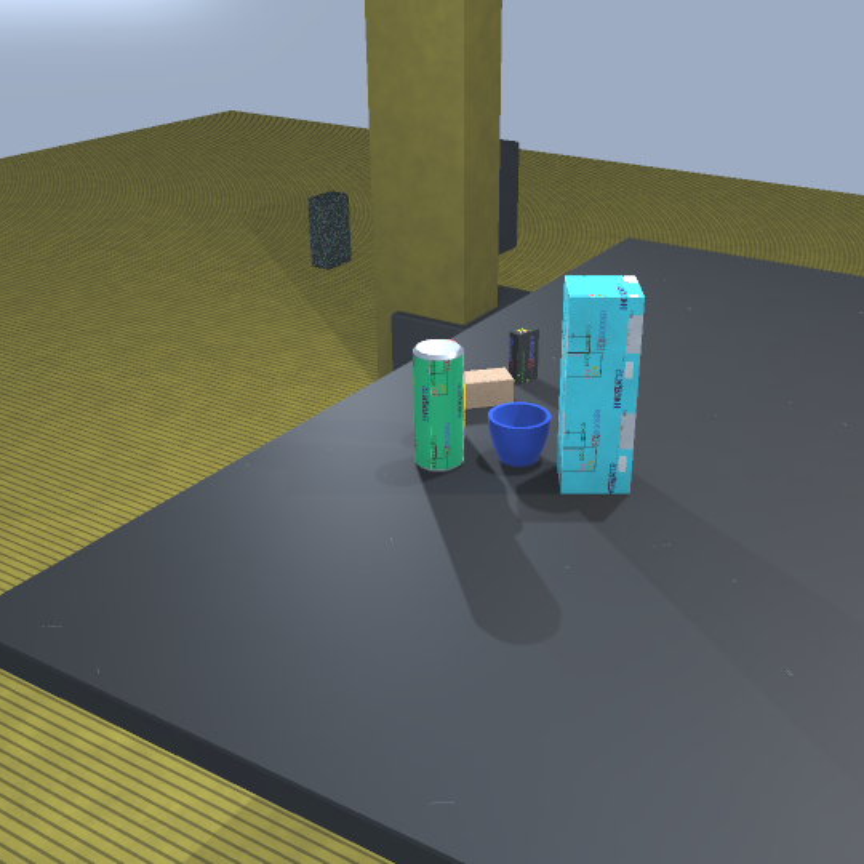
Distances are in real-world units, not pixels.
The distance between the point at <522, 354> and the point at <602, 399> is 300 mm.
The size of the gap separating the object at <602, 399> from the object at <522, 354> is 219 mm.
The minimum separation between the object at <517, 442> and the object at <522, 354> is 164 mm.
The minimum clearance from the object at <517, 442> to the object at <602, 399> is 11 mm.
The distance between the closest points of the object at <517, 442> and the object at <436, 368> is 27 mm.
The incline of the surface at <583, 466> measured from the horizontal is 90°.
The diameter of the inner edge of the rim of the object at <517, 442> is 59 mm.
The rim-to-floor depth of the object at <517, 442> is 48 mm.
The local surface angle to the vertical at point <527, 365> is 0°.
